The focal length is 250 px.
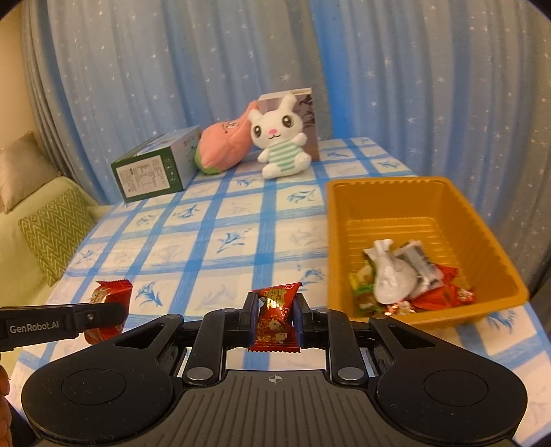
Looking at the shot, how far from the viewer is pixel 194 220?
505 millimetres

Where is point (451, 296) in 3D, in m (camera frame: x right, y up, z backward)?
(0.208, -0.068, -0.245)

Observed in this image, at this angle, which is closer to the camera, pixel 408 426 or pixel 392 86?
pixel 408 426

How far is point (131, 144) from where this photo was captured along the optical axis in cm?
104.7

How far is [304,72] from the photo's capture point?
2.198ft

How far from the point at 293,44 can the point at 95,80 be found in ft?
3.186

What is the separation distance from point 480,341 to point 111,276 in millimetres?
573

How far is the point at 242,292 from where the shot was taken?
33.9 cm

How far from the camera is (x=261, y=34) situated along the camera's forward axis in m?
0.609

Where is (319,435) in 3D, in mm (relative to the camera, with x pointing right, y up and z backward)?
(9, -38, -38)

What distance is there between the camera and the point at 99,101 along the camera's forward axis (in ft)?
3.033

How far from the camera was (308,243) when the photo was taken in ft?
1.299

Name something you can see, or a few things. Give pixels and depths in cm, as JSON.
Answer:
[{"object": "small box", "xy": [307, 113], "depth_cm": 57.6}]

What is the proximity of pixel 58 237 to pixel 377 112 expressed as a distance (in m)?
1.452

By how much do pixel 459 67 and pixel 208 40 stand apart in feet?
2.723

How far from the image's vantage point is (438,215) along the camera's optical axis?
369mm

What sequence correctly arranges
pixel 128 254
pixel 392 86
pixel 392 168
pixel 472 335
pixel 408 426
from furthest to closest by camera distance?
pixel 392 86, pixel 392 168, pixel 128 254, pixel 472 335, pixel 408 426

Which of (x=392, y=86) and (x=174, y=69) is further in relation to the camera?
(x=174, y=69)
